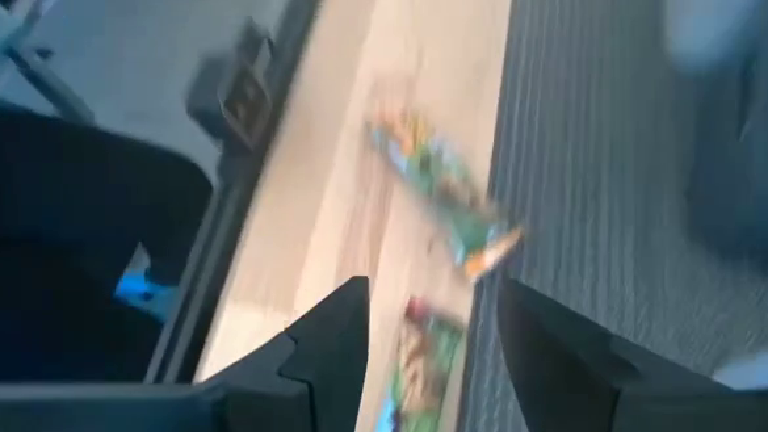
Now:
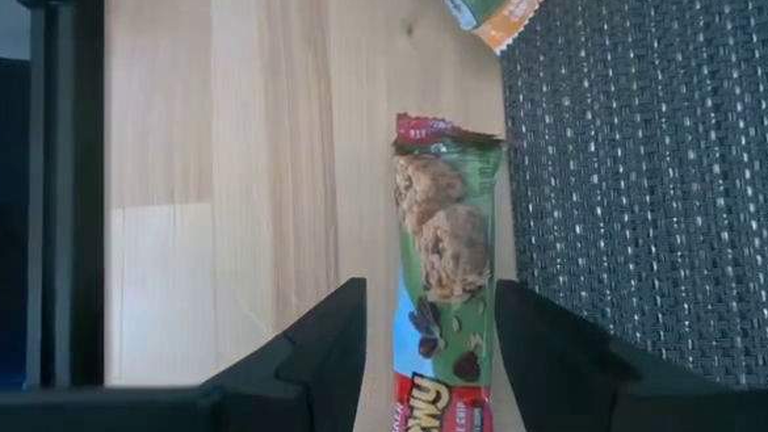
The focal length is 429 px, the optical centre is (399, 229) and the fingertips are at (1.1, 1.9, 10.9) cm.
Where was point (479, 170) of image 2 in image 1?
[447, 343]
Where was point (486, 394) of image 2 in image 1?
out of view
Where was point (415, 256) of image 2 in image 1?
[400, 382]
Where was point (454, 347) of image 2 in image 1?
out of view
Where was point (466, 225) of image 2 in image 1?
[434, 371]
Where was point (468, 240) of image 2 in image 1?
[432, 380]
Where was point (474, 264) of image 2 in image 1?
[433, 393]
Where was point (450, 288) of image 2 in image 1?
[417, 402]
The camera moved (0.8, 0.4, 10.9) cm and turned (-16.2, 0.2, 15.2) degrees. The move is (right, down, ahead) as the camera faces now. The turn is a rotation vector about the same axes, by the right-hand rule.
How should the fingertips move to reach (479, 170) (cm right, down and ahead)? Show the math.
Match in image 1: (447, 343)
Lens distortion: small
Corrected for the turn = (447, 343) rotated by (16.2, -0.2, -15.2) degrees = (456, 205)
Shift in y = 205 - 170 = 35 px
Pixels from centre = 205 - 229 = -24 px
Depth = (focal length × move down - pixels from centre × move ahead) / shift = (429 × 0.4 - (-24) × 10.9) / 35 = (171.6 - (-261.6)) / 35 = 433.2 / 35 = 12.4 cm
Right of the camera = (x - centre x) × depth / focal length = (479 - 399) × 12.4 / 429 = 2.3 cm
Down from the camera = (y - centre y) × depth / focal length = (170 - 229) × 12.4 / 429 = -1.7 cm
From the fingertips = (right, down, depth) - fingertips = (2.3, -1.7, 12.4) - (1.1, 1.9, 10.9) = (1.2, -3.6, 1.5) cm
Would the fingertips close on that exact spot? no
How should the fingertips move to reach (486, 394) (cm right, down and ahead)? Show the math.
Match in image 1: out of view, so can't triangulate
Estimated depth ≈ 11.8 cm
Right of the camera = (x - centre x) × depth / focal length = (486 - 399) × 11.8 / 429 = 2.4 cm
Down from the camera = (y - centre y) × depth / focal length = (394 - 229) × 11.8 / 429 = 4.5 cm
From the fingertips = (right, down, depth) - fingertips = (2.4, 4.5, 11.8) - (1.1, 1.9, 10.9) = (1.3, 2.6, 0.9) cm
Would the fingertips close on that exact spot? no
